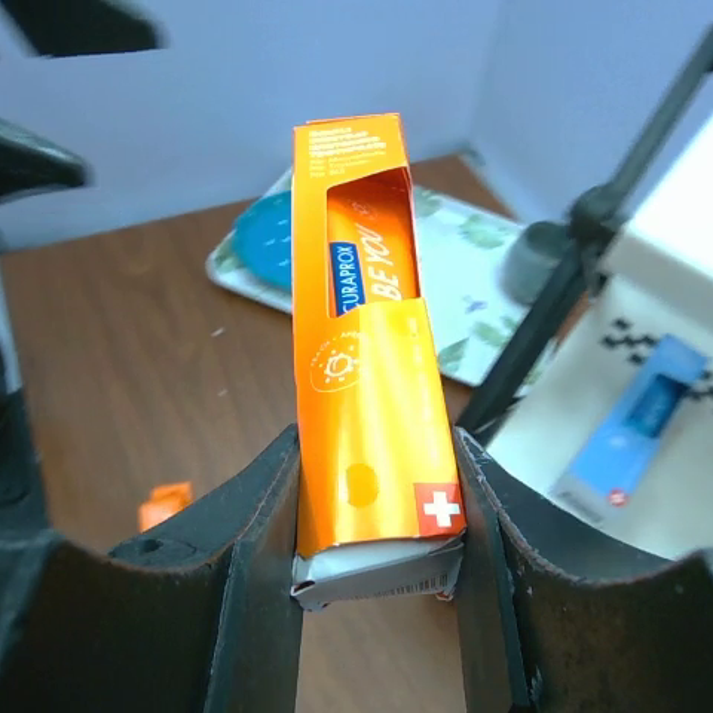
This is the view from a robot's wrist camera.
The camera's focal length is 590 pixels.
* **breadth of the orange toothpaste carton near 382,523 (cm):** 3.3
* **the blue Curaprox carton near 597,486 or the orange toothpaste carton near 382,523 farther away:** blue Curaprox carton
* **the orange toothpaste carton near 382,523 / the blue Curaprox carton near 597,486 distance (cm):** 27.2
